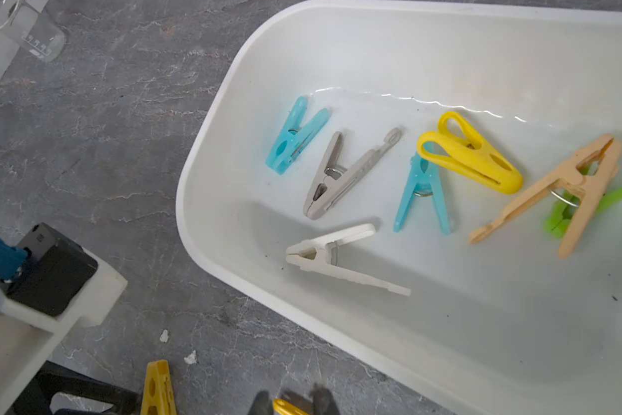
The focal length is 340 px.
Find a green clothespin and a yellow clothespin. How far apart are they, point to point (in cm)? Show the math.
Green clothespin: pixel (560, 215), depth: about 17.3 cm
Yellow clothespin: pixel (474, 159), depth: about 18.4 cm
Difference across the image: about 4.8 cm
Depth difference = 18.4 - 17.3 = 1.1 cm
Total distance = sqrt(difference across the image^2 + depth difference^2) = sqrt(4.8^2 + 1.1^2) = 4.9 cm
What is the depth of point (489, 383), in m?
0.161
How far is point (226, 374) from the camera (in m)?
0.230
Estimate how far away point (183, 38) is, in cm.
34.6
